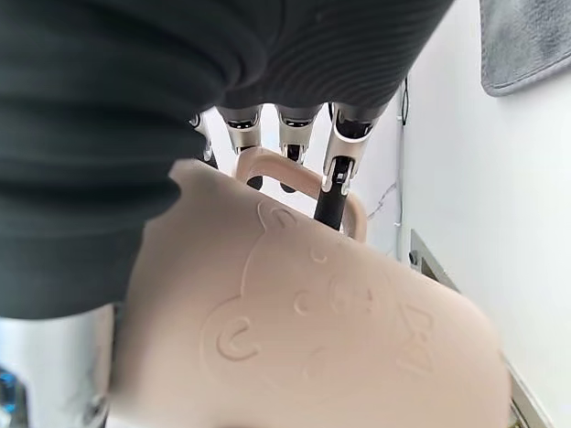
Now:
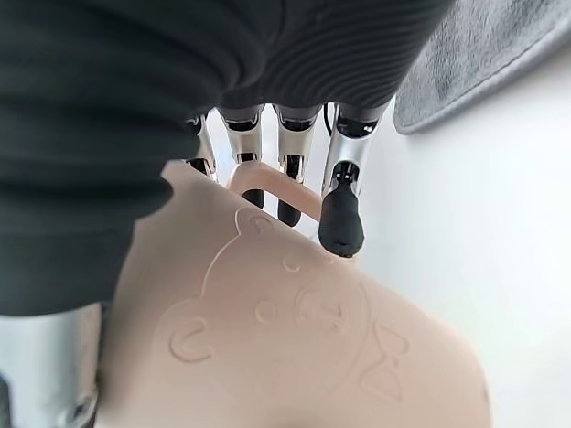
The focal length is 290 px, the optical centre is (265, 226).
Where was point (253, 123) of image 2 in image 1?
on the gripper
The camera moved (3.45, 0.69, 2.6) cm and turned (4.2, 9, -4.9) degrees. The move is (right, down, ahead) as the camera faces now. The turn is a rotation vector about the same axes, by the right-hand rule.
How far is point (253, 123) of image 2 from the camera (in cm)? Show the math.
Match in image 1: it moves with the camera, so can't triangulate
Depth by eye ≈ 12.9 cm
